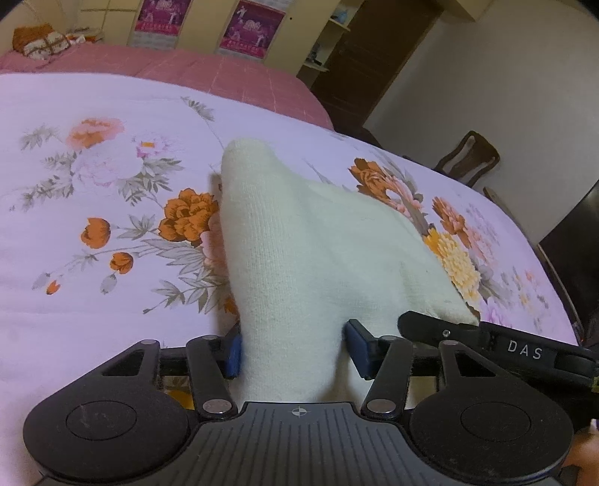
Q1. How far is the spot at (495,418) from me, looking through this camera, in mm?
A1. Approx. 47 millimetres

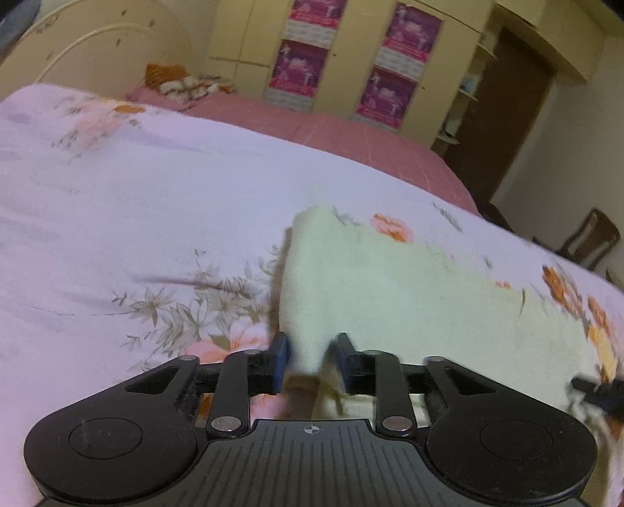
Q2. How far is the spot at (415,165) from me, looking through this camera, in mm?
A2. Approx. 1409 millimetres

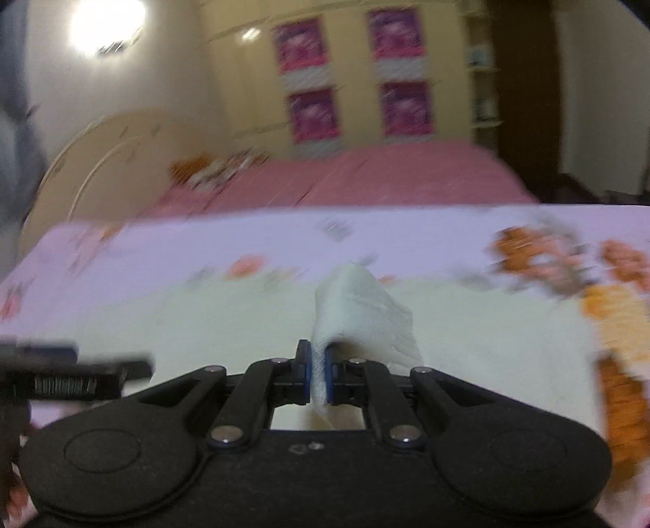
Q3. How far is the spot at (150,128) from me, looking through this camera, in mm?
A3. Approx. 1485 millimetres

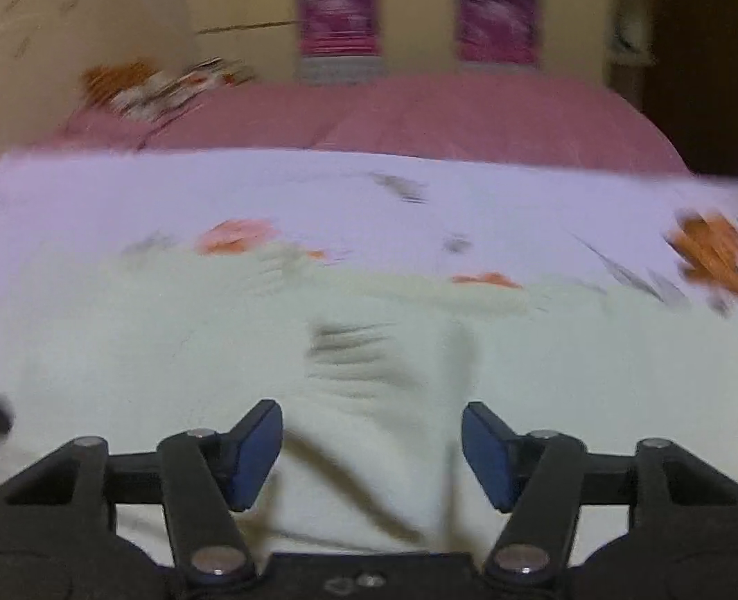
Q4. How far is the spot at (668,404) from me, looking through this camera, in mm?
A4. Approx. 200 millimetres

